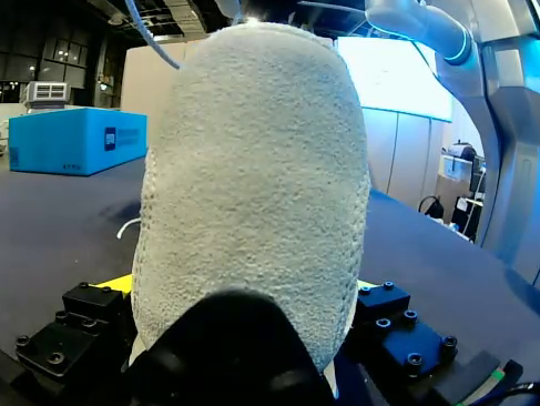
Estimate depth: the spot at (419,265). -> approx. 19.5 cm
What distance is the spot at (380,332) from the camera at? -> approx. 6.1 cm
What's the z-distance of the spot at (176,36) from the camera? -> approx. 475.9 cm
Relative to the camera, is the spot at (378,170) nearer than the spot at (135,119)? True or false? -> false
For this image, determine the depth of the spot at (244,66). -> approx. 5.2 cm
